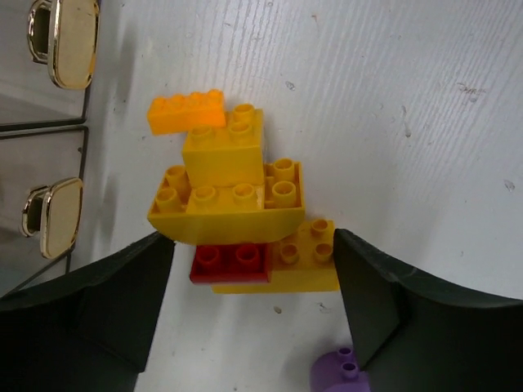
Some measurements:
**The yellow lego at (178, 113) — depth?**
approx. 13cm

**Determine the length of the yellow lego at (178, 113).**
approx. 3cm

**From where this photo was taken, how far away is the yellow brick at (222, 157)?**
approx. 12cm

